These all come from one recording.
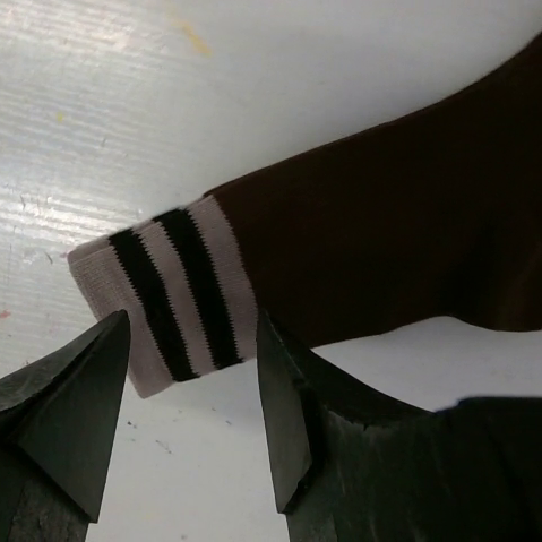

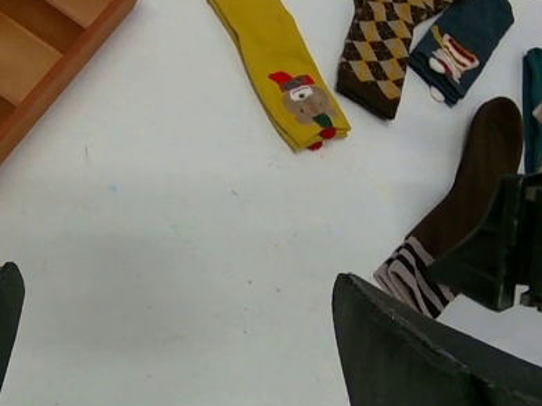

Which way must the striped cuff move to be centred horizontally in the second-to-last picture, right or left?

right

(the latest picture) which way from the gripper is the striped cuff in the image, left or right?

right

